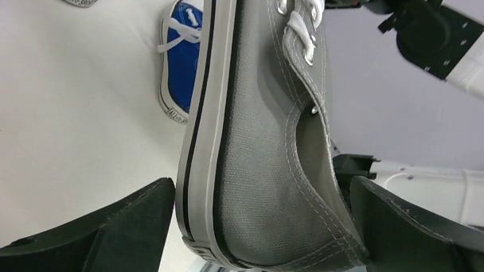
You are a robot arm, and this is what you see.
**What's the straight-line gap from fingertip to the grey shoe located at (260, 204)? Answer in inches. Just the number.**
0.7

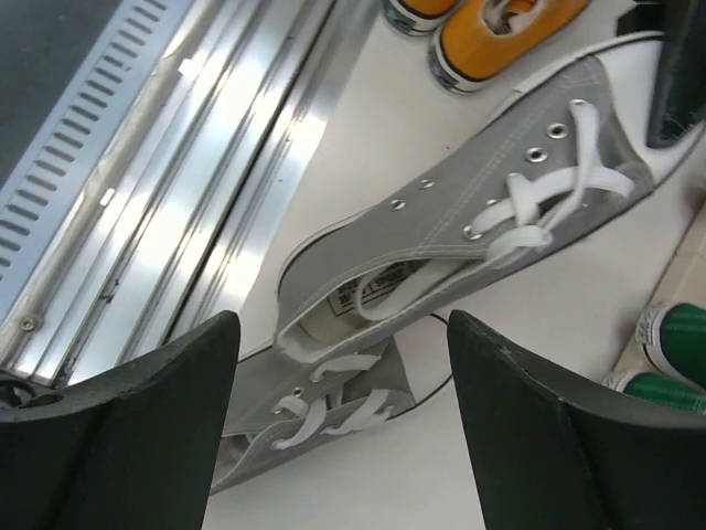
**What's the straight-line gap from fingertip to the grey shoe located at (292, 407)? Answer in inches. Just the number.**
4.7

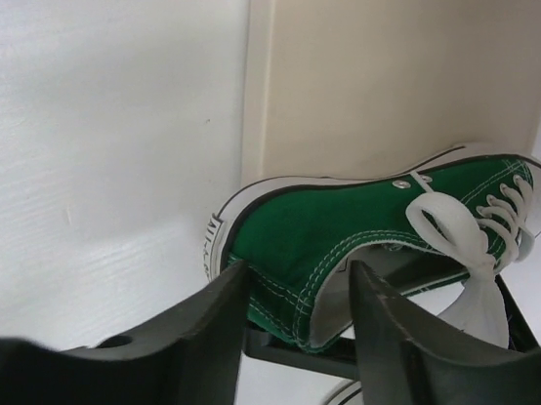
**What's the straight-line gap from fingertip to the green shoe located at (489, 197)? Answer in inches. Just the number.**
4.9

